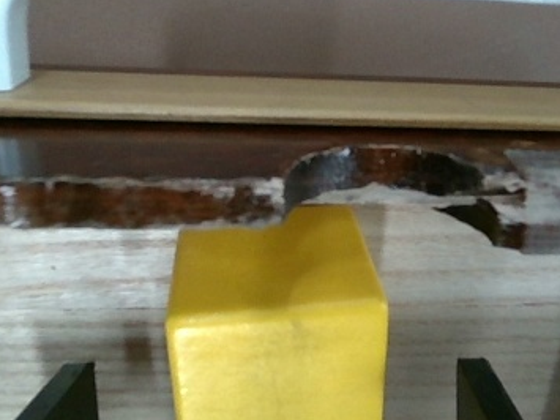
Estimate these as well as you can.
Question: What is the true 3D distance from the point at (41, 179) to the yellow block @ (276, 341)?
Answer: 6.4 cm

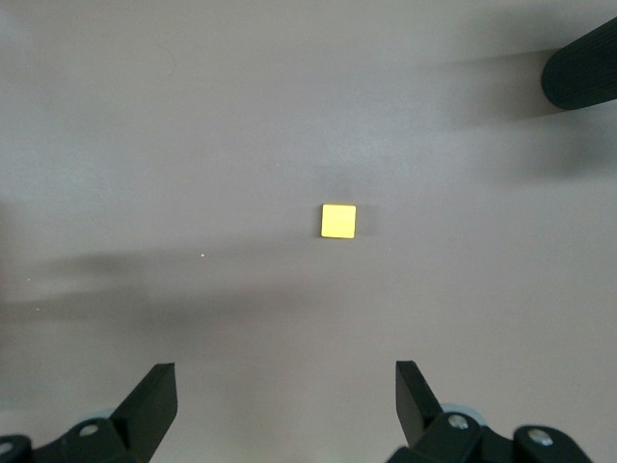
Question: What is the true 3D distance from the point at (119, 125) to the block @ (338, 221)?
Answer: 39.3 cm

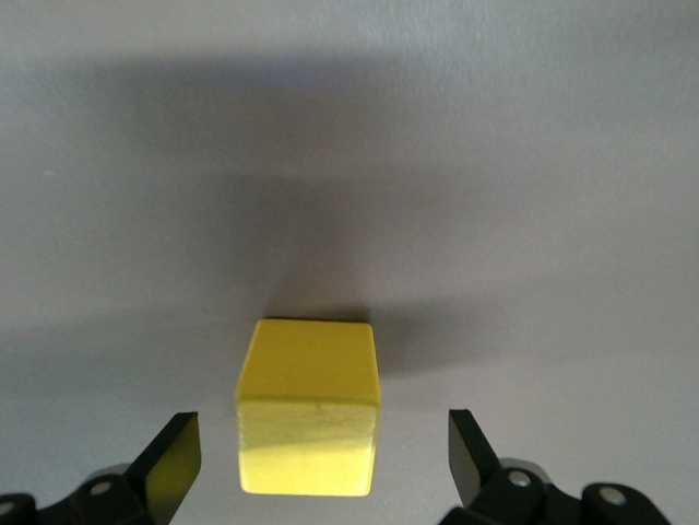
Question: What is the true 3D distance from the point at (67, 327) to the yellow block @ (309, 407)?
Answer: 12.0 cm

